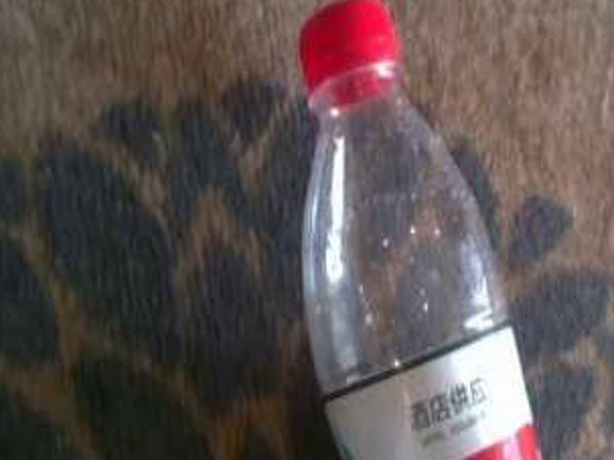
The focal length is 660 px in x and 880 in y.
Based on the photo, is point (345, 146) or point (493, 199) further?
point (493, 199)

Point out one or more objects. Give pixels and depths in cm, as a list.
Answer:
- bottle (412, 329): 18.3 cm

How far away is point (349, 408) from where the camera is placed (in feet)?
0.62

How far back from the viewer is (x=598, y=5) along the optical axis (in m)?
0.27

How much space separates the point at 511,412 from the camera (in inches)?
7.15

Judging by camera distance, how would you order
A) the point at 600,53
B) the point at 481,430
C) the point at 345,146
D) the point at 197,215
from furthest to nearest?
the point at 600,53 → the point at 197,215 → the point at 345,146 → the point at 481,430

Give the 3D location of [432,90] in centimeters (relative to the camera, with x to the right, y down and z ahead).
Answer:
(4.9, -4.1, 25.4)

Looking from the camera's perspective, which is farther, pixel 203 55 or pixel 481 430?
pixel 203 55

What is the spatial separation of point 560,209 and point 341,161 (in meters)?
0.11

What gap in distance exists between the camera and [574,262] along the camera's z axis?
0.25 m

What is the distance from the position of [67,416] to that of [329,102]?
10.7 cm

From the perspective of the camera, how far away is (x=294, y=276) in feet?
0.77

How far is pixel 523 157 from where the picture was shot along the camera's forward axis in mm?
257

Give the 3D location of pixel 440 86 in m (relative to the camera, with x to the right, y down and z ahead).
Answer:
(0.052, -0.042, 0.255)

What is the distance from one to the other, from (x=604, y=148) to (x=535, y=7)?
54mm

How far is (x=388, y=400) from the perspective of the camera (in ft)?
0.59

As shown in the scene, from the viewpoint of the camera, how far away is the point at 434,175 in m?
0.20

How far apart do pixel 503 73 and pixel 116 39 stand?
0.465 feet
